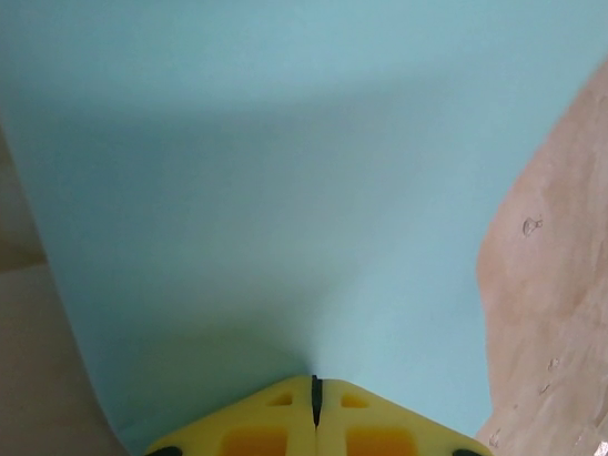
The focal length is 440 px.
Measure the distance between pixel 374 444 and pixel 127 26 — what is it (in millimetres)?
74

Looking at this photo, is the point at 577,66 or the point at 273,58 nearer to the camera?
the point at 273,58

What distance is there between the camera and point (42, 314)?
0.062 meters

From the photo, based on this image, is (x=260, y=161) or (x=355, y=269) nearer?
(x=260, y=161)

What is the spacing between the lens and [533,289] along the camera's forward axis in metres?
0.157

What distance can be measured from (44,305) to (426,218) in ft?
0.278

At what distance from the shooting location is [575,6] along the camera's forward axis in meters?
0.144

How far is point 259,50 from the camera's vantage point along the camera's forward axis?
75 mm

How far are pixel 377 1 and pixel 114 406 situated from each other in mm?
90

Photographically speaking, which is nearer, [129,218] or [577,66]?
[129,218]

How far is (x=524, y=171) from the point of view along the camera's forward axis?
0.458 ft

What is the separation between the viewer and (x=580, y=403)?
208 millimetres

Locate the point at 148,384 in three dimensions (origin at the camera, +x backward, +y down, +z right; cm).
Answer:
(-7.2, 2.6, -2.6)

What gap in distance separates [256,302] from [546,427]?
17.2 centimetres

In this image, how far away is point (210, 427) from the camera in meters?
0.069

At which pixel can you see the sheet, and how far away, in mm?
(276, 195), 82 mm

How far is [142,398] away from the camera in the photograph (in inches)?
2.82

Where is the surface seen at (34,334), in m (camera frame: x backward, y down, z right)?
(-0.061, 0.015, -0.038)
